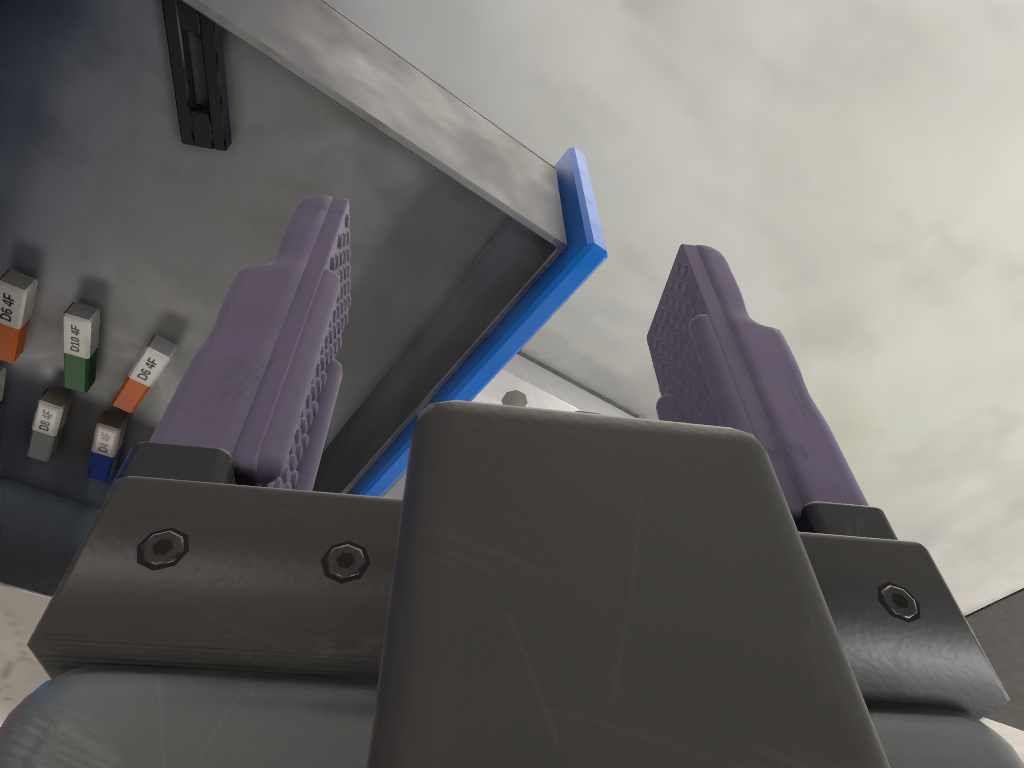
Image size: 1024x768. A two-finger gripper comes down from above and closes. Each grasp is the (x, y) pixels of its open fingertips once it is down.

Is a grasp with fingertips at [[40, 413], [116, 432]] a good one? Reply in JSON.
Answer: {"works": false, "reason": "blocked"}

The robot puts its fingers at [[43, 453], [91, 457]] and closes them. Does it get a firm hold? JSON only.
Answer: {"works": false, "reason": "slips"}

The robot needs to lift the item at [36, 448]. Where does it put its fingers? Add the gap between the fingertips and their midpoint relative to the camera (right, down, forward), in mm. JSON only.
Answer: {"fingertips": [[27, 413], [76, 429]], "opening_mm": 44, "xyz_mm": [-449, 37, 652]}

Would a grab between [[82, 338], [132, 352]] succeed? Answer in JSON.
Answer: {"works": false, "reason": "finger_hits_object"}

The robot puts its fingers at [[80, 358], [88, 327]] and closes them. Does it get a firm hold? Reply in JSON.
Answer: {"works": false, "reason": "too_narrow"}

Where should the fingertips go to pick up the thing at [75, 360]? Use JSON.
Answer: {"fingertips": [[56, 337], [111, 353]]}

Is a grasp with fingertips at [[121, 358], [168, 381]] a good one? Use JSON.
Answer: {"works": true}

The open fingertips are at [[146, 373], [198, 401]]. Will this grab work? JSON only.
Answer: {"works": false, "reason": "finger_hits_object"}

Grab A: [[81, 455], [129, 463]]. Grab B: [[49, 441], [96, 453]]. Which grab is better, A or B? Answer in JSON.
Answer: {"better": "A", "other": "finger_hits_object"}

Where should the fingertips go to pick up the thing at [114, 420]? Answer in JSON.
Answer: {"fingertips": [[86, 436], [133, 449]]}

